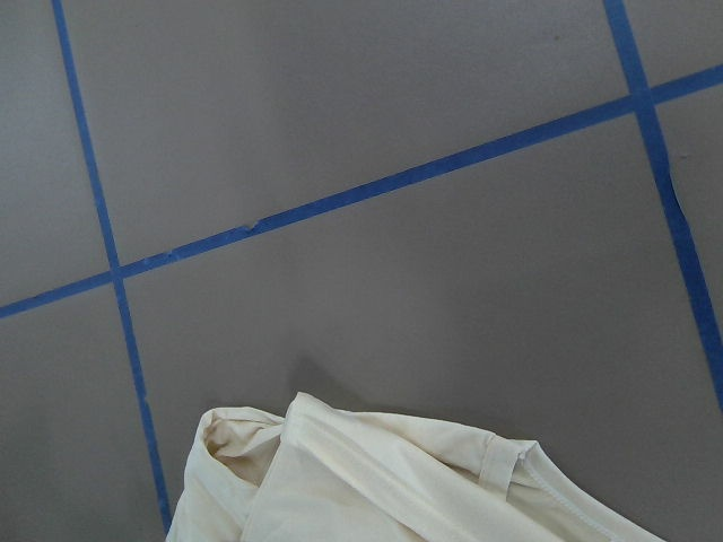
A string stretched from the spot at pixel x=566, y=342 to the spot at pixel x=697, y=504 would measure 11.0 centimeters.
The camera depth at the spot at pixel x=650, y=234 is 29.4 centimeters.
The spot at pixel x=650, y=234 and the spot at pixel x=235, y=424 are 29.7 centimeters apart.
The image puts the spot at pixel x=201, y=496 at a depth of 37.7 centimeters.
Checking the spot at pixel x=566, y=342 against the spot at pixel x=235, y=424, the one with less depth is the spot at pixel x=566, y=342.
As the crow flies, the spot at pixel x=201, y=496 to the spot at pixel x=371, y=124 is 28.9 centimeters.
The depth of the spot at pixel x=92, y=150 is 43.0 centimeters.
